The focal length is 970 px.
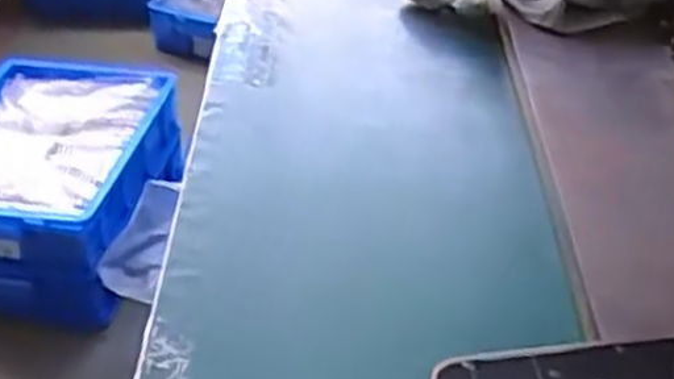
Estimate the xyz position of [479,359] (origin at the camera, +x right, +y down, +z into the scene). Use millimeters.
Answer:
(57, 67, 389)

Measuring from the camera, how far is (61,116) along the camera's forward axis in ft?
5.416

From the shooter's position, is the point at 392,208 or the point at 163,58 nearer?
the point at 392,208

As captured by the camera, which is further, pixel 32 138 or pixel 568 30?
pixel 32 138

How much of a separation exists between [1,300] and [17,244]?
5.16 inches

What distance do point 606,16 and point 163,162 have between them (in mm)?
1214

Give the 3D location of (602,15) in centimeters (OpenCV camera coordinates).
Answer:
(17.8, -11.6, 63.2)

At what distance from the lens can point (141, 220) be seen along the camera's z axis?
4.701 ft

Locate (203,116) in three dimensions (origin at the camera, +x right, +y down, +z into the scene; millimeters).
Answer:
(-78, -43, 578)

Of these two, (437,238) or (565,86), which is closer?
(437,238)

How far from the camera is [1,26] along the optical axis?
2.343 m

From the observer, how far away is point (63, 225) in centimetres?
142.0

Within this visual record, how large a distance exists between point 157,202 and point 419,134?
0.902m

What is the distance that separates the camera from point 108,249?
145.1 centimetres

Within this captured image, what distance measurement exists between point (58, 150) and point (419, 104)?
3.529 feet

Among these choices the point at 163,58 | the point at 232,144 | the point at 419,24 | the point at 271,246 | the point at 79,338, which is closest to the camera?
the point at 271,246

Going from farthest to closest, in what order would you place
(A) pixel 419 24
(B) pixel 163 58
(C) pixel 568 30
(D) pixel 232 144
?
(B) pixel 163 58, (A) pixel 419 24, (C) pixel 568 30, (D) pixel 232 144

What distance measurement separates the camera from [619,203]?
49.1cm

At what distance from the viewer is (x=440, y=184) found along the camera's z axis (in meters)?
0.536

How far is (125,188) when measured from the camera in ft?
5.225

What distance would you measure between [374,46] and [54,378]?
97.4 cm

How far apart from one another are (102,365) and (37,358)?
113 mm

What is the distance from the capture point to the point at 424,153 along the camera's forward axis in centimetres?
55.6
